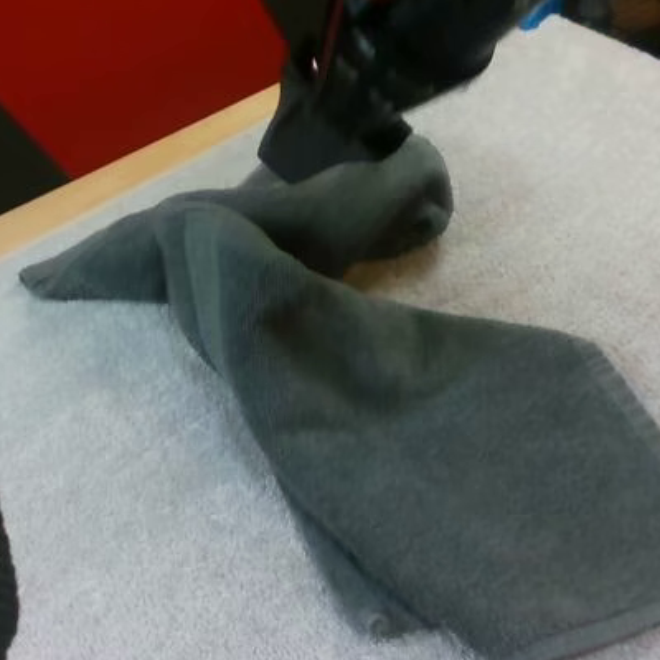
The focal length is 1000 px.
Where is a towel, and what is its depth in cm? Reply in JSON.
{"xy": [485, 490], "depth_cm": 48.1}
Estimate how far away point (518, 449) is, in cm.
49.7
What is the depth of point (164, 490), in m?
0.520
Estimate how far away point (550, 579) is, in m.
0.448
